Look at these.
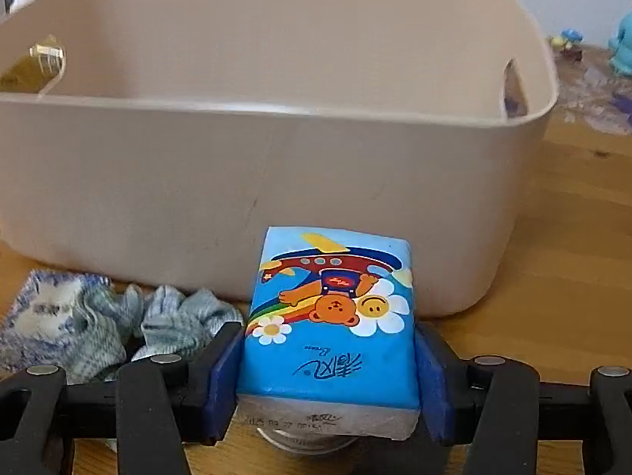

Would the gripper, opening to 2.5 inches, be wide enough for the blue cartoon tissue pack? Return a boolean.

true

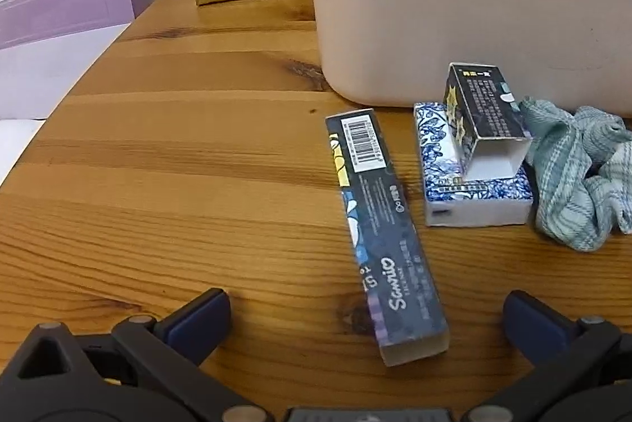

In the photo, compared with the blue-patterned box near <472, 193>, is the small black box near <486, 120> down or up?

up

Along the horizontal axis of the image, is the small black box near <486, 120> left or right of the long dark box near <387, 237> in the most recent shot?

right

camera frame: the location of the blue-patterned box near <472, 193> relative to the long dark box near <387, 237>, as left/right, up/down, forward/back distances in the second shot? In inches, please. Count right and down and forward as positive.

[1.4, -0.6, 0.7]

